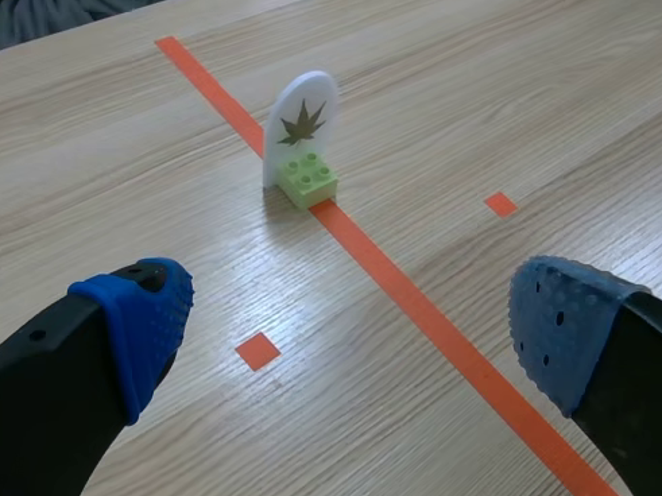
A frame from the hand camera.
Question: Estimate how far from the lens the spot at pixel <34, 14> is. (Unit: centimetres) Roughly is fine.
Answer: 62 centimetres

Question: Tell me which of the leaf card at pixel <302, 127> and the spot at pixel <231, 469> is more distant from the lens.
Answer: The leaf card at pixel <302, 127>

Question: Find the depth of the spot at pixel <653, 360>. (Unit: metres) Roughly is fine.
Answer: 0.08 metres

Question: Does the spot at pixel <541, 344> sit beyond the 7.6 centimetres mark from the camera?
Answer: Yep

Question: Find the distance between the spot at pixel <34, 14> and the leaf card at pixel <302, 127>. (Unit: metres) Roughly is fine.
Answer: 0.48 metres

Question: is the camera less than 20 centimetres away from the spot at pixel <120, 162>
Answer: Nope

